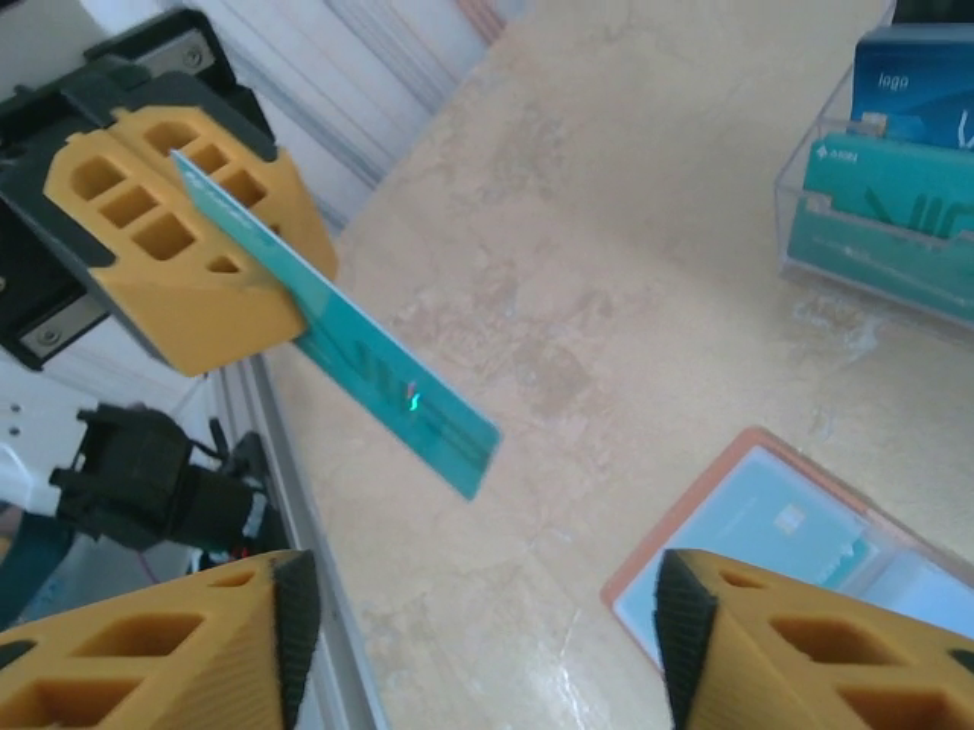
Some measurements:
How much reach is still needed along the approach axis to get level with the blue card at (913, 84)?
19.3 centimeters

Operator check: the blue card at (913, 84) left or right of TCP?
right

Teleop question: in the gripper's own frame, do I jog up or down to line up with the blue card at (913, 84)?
up

